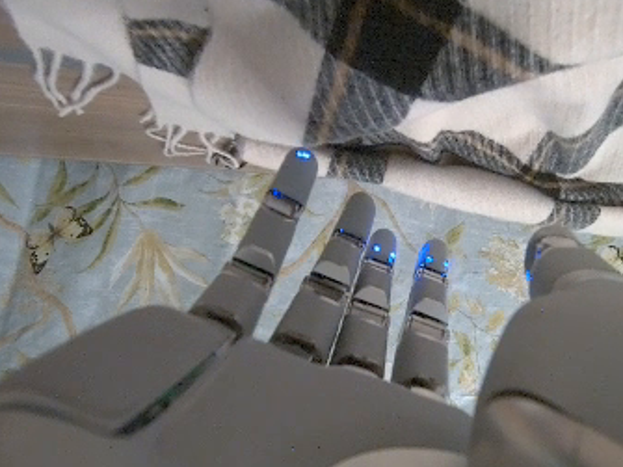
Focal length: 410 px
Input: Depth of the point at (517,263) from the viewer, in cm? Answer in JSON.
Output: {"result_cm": 49.0}
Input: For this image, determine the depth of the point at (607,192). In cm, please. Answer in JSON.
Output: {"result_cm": 28.8}
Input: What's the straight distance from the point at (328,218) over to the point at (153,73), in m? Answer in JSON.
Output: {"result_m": 0.298}
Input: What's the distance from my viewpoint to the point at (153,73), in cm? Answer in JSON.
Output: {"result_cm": 24.8}
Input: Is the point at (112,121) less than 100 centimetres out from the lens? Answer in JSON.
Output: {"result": true}
